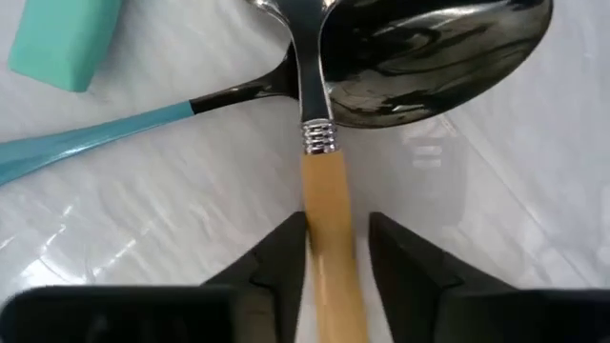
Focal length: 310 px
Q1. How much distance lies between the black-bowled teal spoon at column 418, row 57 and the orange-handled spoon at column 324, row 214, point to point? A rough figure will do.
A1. ~55 millimetres

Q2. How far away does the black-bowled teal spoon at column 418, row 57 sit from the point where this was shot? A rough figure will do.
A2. Roughly 92 millimetres.

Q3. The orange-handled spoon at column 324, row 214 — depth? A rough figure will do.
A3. 96 millimetres.

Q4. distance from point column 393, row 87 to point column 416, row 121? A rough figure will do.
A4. About 14 millimetres apart.

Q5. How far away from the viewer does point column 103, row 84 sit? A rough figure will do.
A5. The depth is 97 millimetres.

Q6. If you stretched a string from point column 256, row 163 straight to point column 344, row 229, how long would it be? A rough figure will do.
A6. Around 37 millimetres, point to point.

